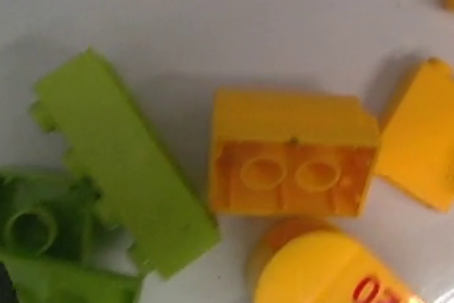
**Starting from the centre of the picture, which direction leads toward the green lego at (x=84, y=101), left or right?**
left

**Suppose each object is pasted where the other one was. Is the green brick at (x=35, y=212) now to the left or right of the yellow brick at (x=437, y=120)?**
right

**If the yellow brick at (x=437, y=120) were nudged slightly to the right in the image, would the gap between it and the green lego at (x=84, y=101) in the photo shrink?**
no

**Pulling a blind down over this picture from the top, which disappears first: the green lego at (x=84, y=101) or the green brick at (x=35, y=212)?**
the green lego

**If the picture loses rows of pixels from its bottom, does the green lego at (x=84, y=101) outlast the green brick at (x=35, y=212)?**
yes

